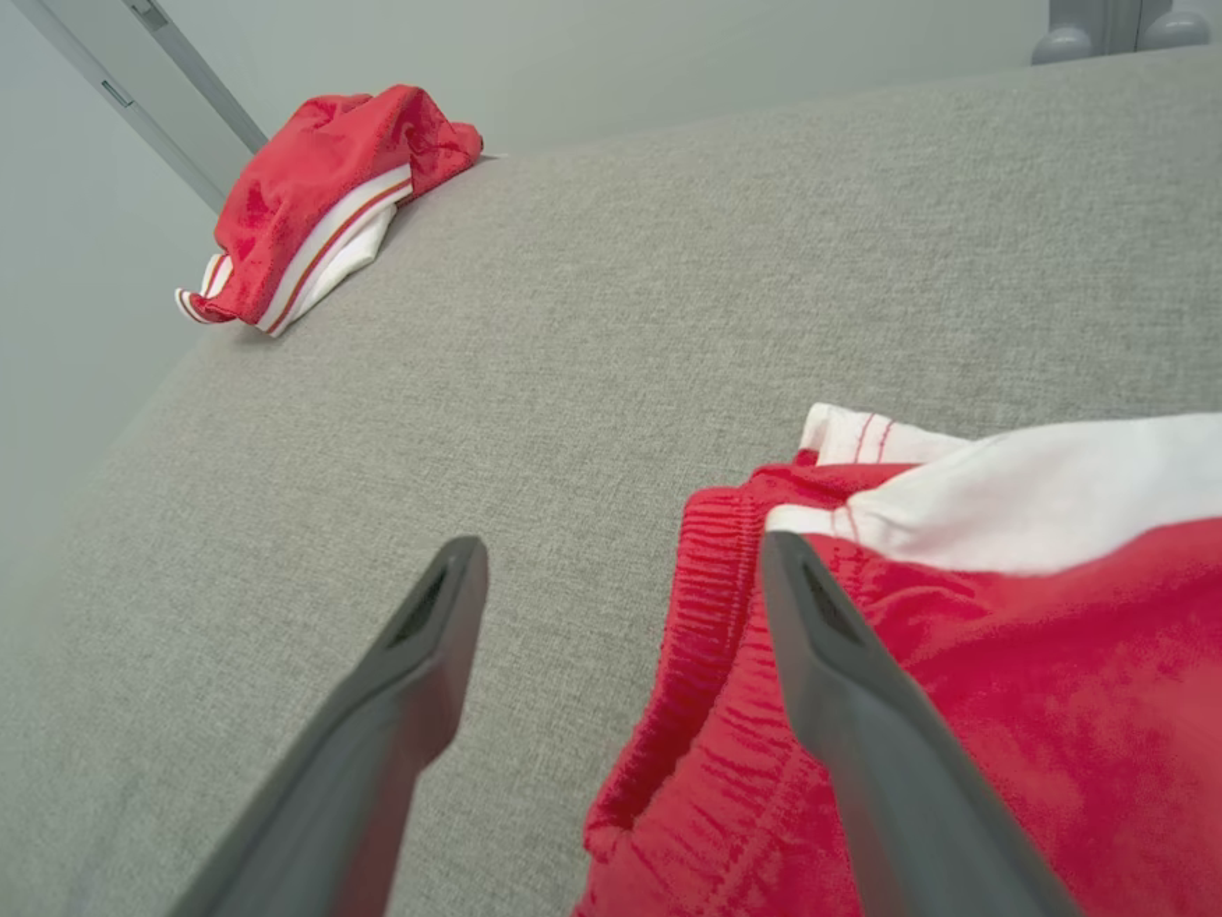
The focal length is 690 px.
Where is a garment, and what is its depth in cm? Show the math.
Pixel: (364, 151)
Edge pixels: (194, 319), (428, 95)
Size in the image = √((428 - 194)² + (319 - 95)²) = 324 px
Actual size ≈ 20.9 cm
Depth = focal length × actual size / size in the image = 690 × 20.9 / 324 = 44.5 cm
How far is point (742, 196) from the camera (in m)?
0.283
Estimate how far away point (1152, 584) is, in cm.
11.2
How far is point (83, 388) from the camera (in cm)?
86.7
